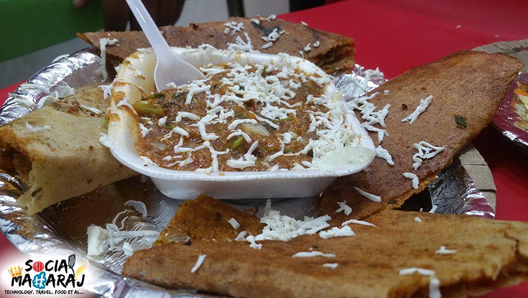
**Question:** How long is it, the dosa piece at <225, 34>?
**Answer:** 14.8 centimeters.

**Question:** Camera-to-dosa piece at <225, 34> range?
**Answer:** 31.7 centimeters.

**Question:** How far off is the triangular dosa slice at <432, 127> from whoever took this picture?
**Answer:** 25.5 centimeters.

